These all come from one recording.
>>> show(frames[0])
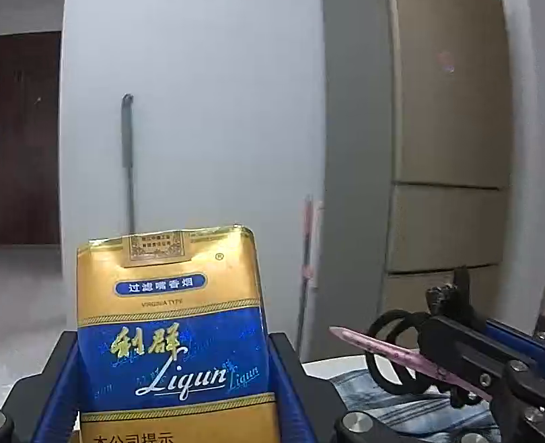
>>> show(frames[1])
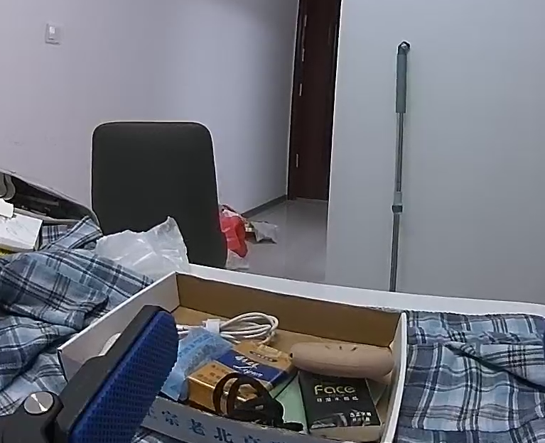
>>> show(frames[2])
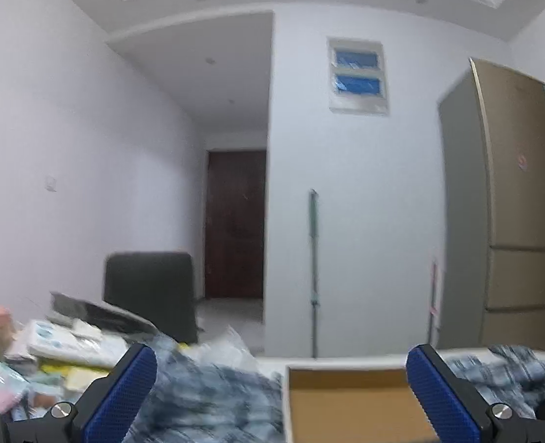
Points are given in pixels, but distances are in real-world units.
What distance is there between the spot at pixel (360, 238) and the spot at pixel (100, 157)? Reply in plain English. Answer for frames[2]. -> It's about 186 centimetres.
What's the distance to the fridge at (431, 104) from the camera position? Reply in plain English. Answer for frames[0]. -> Somewhere near 109 centimetres.
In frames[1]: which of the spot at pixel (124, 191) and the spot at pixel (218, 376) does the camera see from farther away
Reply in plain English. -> The spot at pixel (124, 191) is the more distant one.
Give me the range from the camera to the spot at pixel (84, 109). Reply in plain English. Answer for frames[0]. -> 124 centimetres or so.
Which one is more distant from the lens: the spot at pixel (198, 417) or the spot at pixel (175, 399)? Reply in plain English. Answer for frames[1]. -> It's the spot at pixel (175, 399).
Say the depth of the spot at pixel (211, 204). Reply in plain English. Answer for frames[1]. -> Estimated at 127 centimetres.
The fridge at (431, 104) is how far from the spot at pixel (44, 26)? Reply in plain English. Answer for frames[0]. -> Around 377 centimetres.
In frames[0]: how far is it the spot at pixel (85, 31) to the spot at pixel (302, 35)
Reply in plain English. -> 78 centimetres or so.
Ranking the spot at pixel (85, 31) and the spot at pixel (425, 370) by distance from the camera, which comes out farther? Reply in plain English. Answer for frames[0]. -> The spot at pixel (85, 31), it's more distant.
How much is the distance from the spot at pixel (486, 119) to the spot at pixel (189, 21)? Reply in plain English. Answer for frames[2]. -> They're about 188 centimetres apart.
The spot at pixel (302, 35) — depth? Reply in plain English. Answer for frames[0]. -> 145 centimetres, roughly.
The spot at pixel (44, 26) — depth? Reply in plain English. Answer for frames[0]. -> Around 328 centimetres.
